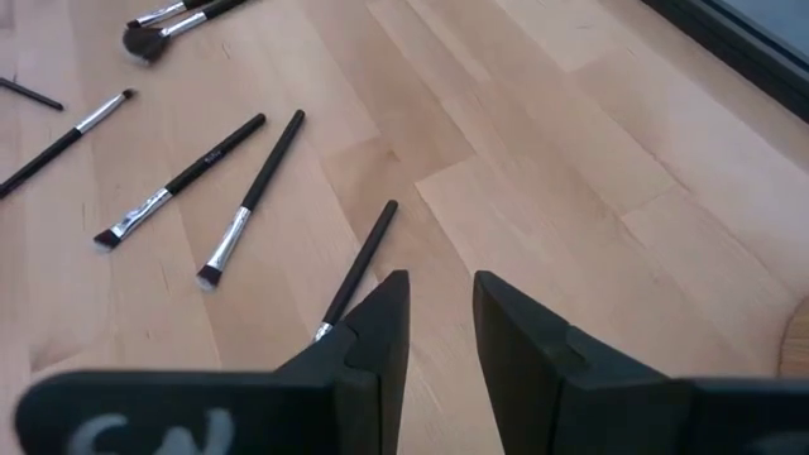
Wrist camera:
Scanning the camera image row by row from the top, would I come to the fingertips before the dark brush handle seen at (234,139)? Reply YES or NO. NO
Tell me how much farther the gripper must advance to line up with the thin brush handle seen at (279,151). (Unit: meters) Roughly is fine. About 0.18 meters
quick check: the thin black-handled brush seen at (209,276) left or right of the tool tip Left
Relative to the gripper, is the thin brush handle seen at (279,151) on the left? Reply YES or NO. YES
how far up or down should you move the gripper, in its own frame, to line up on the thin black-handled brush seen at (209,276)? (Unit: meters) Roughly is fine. 0.05 meters down
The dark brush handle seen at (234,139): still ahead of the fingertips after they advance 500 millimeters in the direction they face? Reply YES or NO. NO
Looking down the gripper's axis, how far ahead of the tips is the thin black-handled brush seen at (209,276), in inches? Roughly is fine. About 5 inches
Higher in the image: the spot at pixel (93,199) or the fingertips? The spot at pixel (93,199)
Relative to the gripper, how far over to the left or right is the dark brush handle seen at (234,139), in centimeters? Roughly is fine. 13 centimeters left
